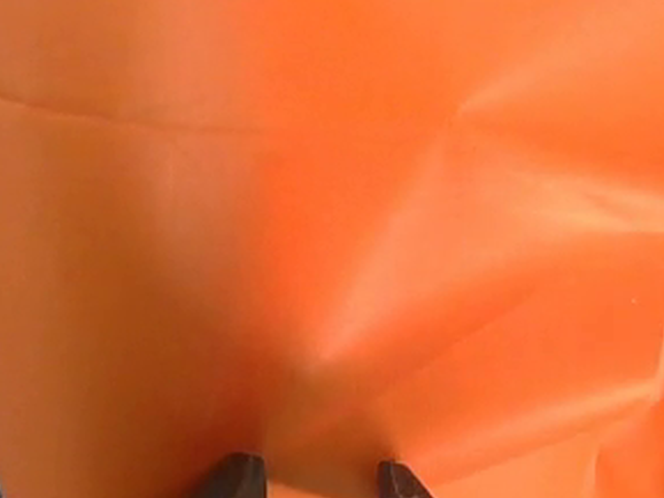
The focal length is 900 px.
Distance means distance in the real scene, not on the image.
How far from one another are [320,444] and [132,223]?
1.96 inches

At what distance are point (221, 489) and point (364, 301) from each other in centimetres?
3.7

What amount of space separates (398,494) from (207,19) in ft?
0.223

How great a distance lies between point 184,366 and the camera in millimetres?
132

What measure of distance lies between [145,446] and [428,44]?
7.2 cm

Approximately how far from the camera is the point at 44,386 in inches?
4.85

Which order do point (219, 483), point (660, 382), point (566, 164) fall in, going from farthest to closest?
point (660, 382) > point (566, 164) > point (219, 483)

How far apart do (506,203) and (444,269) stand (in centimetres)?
1.4

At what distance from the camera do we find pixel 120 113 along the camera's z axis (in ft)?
0.387

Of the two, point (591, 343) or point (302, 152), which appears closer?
point (302, 152)

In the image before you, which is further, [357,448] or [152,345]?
[357,448]

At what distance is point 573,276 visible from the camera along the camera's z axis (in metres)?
0.153

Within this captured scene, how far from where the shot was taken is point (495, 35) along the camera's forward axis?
0.136 m

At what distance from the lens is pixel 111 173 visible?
0.119 m

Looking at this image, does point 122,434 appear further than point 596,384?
No

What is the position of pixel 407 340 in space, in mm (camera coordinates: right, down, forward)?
(12, 15, 146)

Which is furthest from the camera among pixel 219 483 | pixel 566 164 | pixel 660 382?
pixel 660 382

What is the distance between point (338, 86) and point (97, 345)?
1.95 inches

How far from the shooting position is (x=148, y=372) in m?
0.129

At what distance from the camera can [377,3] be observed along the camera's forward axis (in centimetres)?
12.9

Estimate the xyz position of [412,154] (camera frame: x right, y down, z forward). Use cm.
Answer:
(1.2, -1.4, 13.6)

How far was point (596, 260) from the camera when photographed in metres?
0.154

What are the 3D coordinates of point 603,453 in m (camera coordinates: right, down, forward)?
(0.052, 0.040, 0.172)
